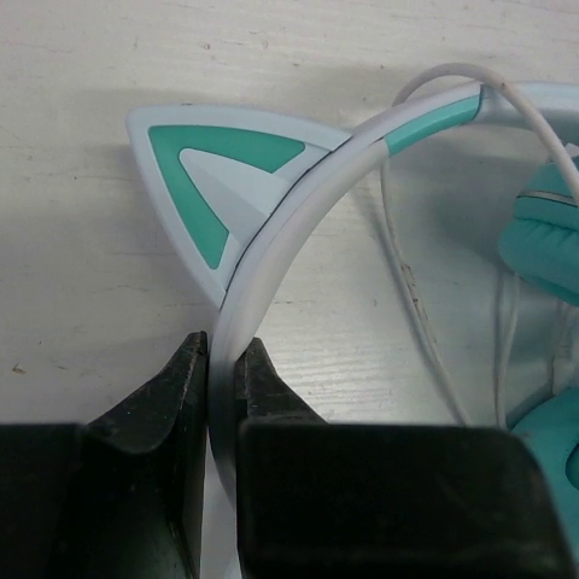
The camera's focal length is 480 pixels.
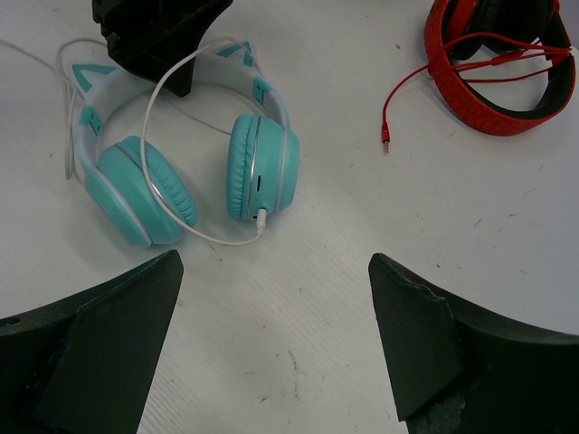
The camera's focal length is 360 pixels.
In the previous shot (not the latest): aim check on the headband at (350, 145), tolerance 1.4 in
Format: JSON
{"result": false}
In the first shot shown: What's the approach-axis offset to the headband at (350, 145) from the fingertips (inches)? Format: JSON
{"result_in": 0.6}
